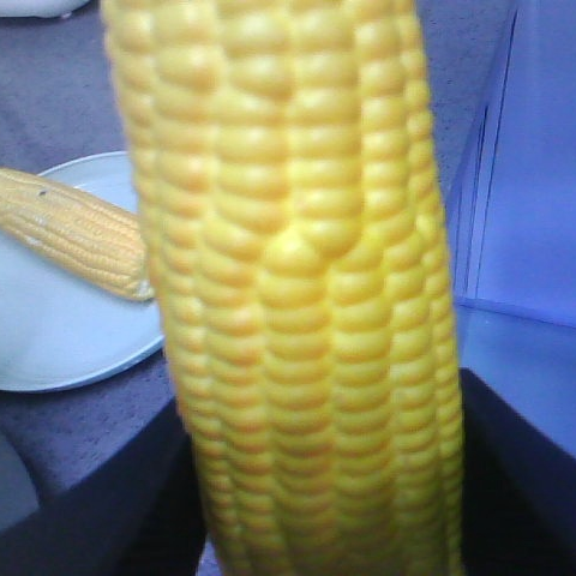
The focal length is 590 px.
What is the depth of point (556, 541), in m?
0.064
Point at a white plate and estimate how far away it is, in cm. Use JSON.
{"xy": [39, 330], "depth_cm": 39.5}
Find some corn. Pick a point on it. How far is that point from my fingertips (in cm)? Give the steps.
Where the fingertips would meet: pixel (328, 411), depth ≈ 12.0 cm
Corn: pixel (279, 123), depth ≈ 7.0 cm
Forward = object depth - fingertip depth = 7.0 - 12.0 = -5.0 cm
Right of the fingertips ≈ -0.6 cm
Down from the fingertips ≈ -4.7 cm
Distance = sqrt(forward^2 + right^2 + down^2) = sqrt((-5.0)^2 + (-0.6)^2 + (-4.7)^2) = 6.9 cm
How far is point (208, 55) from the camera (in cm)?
6.8
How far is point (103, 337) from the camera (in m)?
0.384
